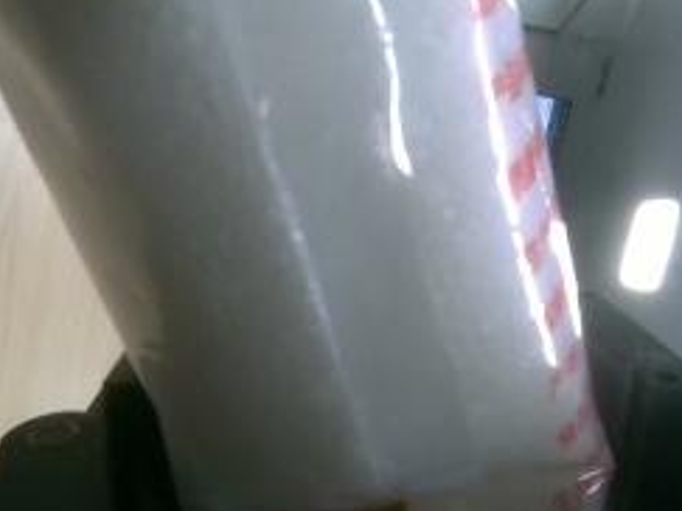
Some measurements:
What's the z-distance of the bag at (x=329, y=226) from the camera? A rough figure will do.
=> 65 millimeters
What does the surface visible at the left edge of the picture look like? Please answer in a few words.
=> Light wood-grain surface
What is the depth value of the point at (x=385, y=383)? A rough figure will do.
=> 70 millimeters
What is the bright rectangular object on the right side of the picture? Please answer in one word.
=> Light
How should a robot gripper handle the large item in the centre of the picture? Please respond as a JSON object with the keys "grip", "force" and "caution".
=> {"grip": "close the jaws evenly around the body", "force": "gentle to moderate", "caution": "avoid puncturing or tearing the thin plastic wrapping"}
